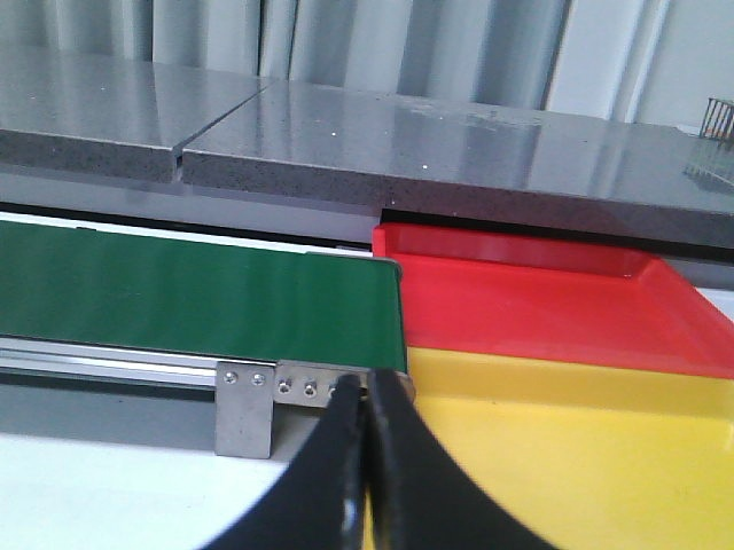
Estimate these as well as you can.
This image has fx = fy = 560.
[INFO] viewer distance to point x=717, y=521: 13.3 in
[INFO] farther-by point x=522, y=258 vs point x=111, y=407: 10.4 in
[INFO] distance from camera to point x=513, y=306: 21.9 in
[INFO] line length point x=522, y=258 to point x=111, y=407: 17.5 in
